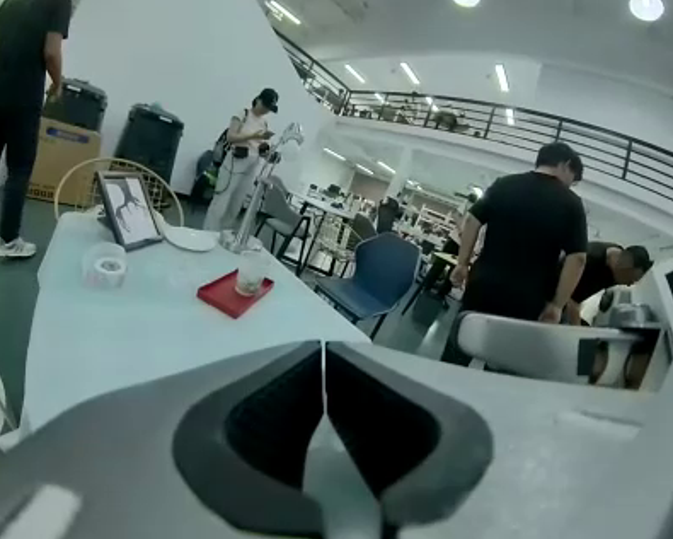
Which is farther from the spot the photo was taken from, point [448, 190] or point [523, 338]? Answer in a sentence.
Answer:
Between point [448, 190] and point [523, 338], the greater distance from the camera belongs to point [448, 190].
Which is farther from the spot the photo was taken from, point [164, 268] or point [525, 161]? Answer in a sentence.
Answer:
Between point [164, 268] and point [525, 161], the greater distance from the camera belongs to point [525, 161].
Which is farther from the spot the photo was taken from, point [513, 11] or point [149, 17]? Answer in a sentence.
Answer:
Between point [513, 11] and point [149, 17], the greater distance from the camera belongs to point [513, 11].
